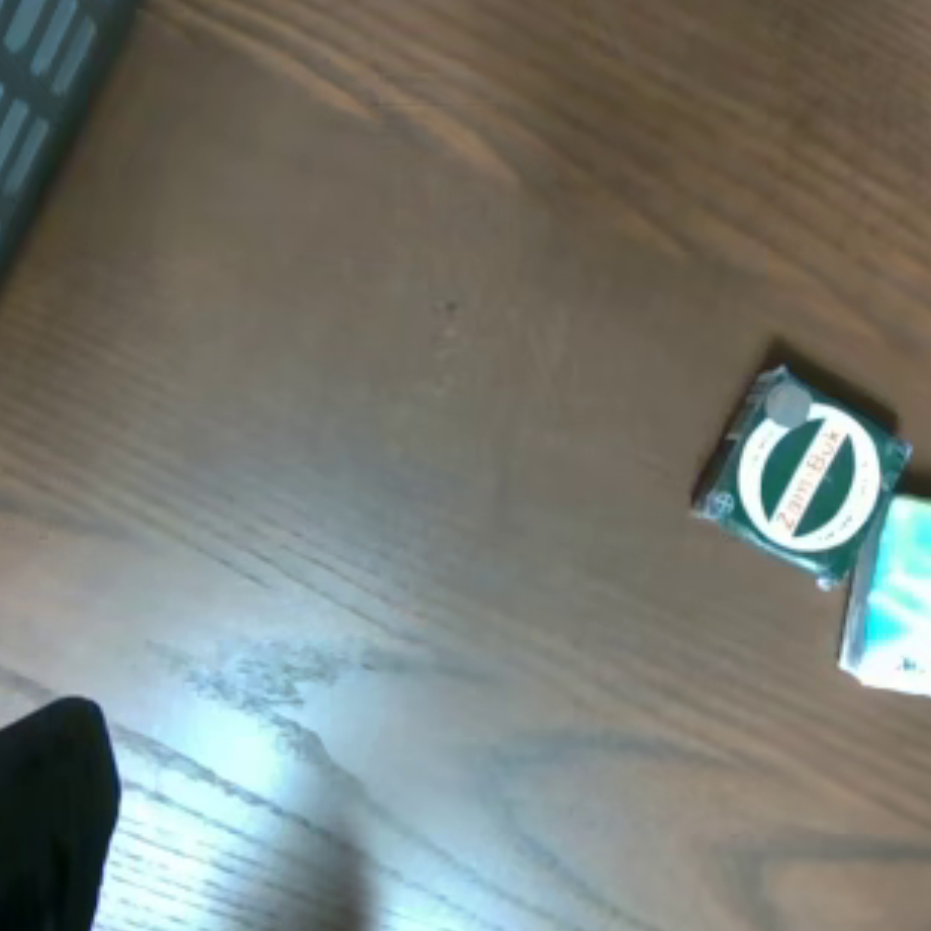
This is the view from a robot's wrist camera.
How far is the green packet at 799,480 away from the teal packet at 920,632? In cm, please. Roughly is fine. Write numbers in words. seven centimetres
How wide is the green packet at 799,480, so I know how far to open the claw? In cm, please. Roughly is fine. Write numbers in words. seven centimetres
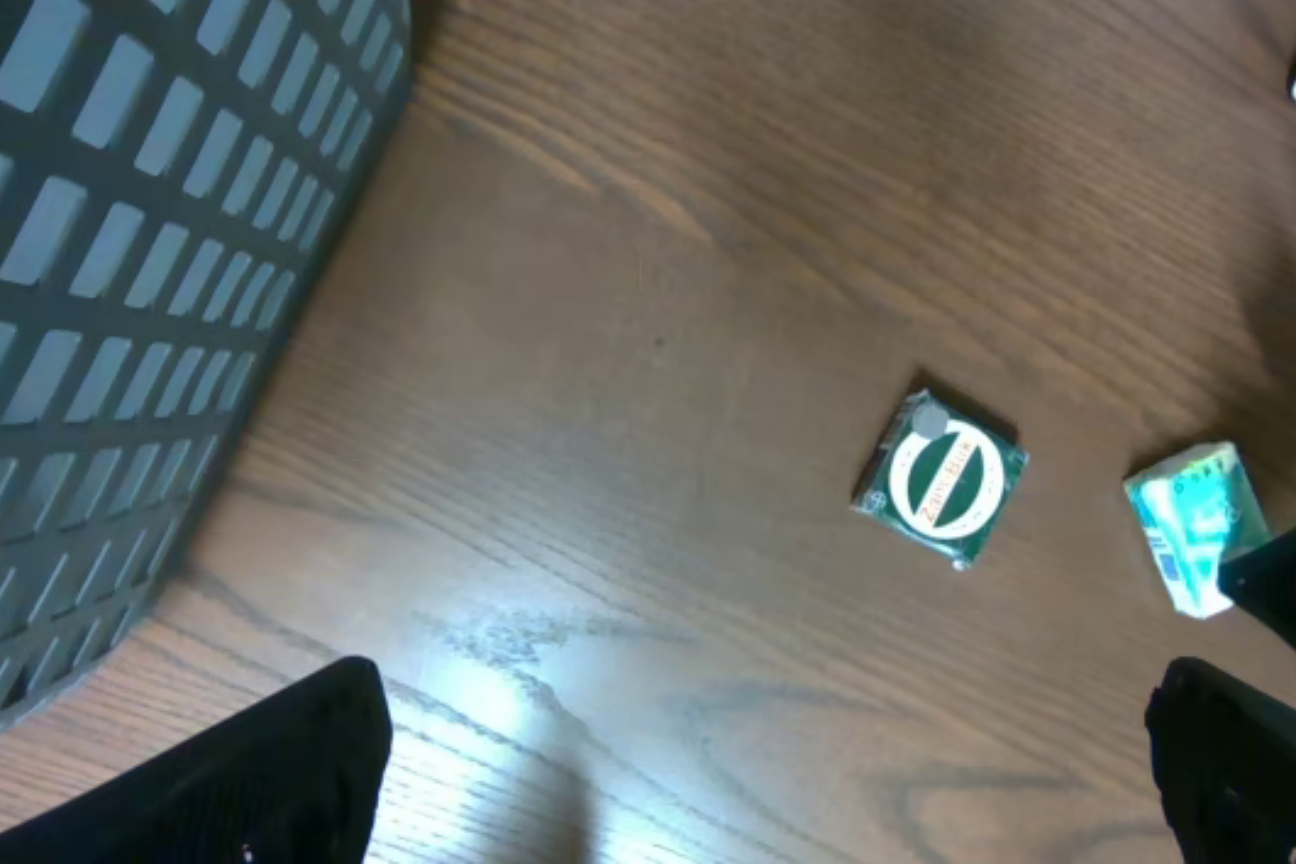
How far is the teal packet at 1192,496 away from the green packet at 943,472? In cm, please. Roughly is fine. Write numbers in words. thirteen centimetres
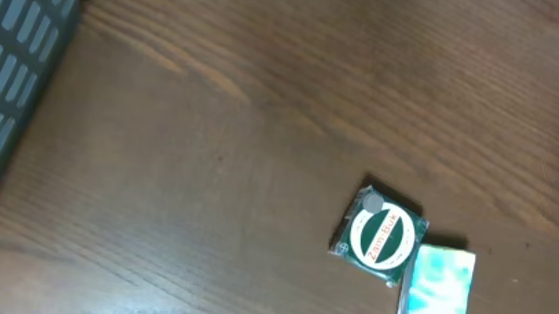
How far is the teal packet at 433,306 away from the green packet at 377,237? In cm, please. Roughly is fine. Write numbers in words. seven centimetres
